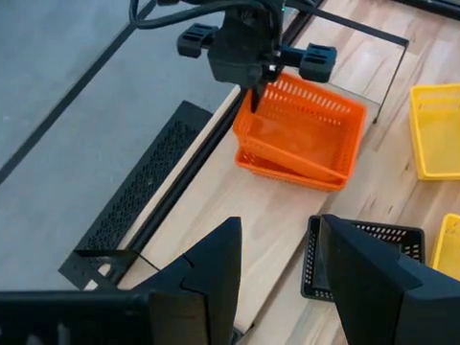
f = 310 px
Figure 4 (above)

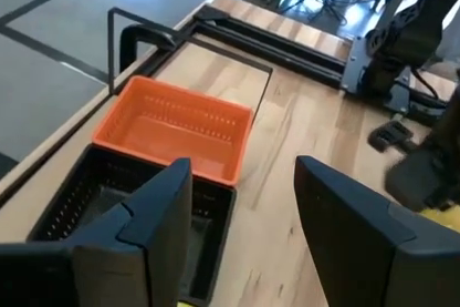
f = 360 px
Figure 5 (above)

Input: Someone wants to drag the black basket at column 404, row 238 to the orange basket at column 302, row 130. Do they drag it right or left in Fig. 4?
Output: left
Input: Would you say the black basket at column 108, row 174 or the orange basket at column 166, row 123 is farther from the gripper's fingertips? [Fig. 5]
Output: orange basket
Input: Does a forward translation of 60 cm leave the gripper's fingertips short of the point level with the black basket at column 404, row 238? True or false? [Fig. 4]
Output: False
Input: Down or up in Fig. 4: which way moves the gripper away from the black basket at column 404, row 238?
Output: up
